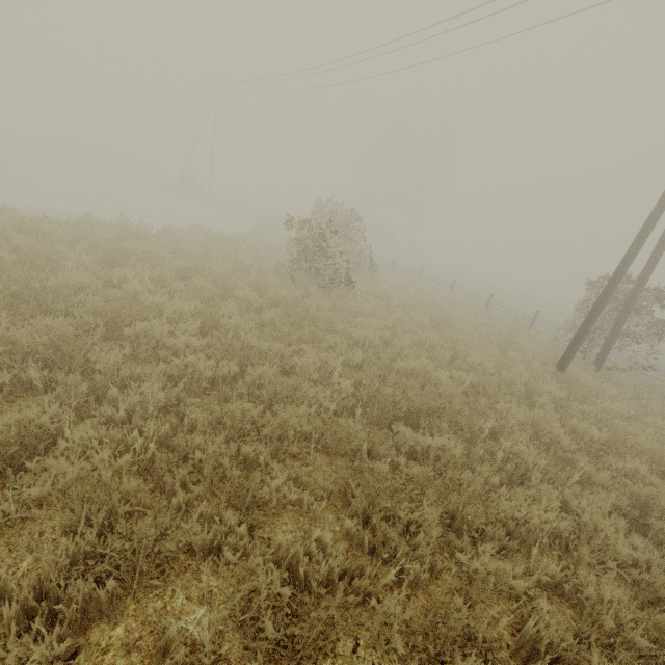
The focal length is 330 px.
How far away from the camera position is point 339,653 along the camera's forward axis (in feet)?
8.04

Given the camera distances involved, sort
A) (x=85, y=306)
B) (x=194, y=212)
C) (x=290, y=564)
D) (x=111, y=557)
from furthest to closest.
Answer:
(x=194, y=212) > (x=85, y=306) > (x=290, y=564) > (x=111, y=557)

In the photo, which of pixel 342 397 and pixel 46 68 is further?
pixel 46 68

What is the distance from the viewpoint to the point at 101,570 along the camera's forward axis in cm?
224

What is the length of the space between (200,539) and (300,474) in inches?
51.1

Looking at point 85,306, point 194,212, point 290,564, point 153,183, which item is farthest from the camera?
point 153,183

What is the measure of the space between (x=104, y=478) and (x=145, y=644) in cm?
114

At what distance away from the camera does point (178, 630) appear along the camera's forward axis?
223cm

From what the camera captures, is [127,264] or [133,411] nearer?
[133,411]

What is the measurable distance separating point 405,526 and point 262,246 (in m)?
14.7

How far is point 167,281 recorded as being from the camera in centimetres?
847

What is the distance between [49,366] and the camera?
14.3 ft

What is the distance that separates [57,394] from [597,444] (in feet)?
27.8

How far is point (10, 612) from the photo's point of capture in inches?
78.1

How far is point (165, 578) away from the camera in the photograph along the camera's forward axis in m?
2.59

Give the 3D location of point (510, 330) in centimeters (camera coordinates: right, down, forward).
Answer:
(720, -6, 1343)

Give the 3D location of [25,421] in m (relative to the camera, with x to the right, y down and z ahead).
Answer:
(-2.74, 0.79, 2.96)

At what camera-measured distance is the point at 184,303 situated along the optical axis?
21.5ft

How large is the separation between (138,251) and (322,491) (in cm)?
872

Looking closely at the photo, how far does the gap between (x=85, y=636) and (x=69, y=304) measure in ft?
16.7

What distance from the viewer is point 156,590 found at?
2.44m

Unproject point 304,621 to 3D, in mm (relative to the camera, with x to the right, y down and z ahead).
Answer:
(-198, 2086, 2396)

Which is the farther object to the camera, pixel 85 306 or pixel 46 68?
pixel 46 68
